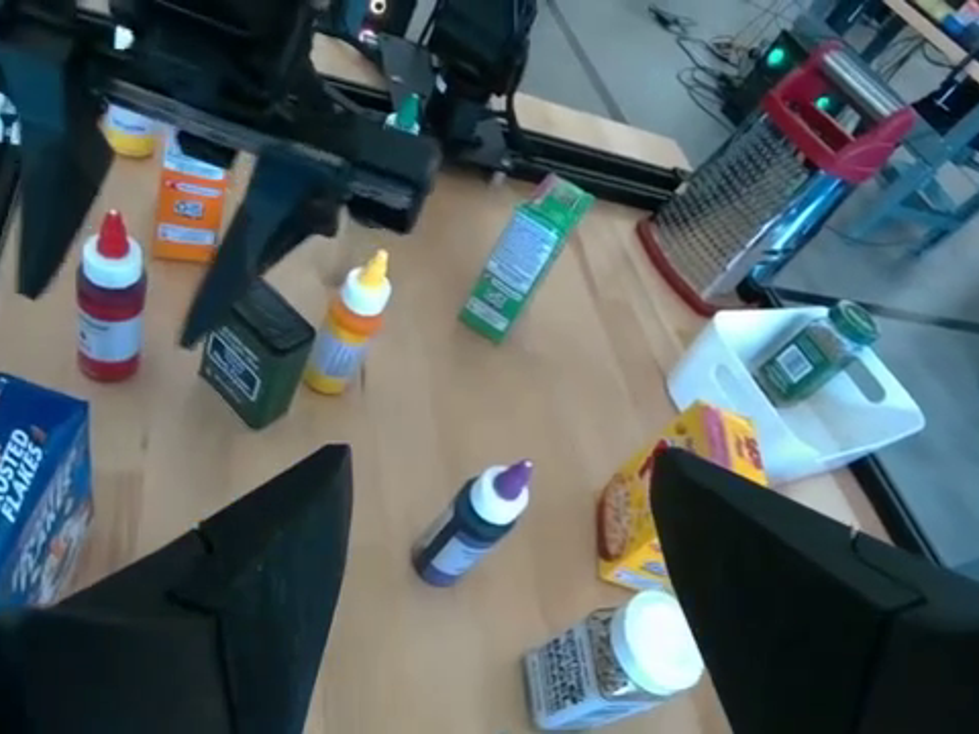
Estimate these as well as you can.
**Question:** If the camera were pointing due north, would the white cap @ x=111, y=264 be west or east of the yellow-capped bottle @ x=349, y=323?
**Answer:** West.

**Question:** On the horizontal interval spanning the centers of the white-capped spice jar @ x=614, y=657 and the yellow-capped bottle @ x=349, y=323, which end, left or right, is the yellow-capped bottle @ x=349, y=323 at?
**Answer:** Left.

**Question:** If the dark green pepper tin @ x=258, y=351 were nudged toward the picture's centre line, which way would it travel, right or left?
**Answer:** Right.

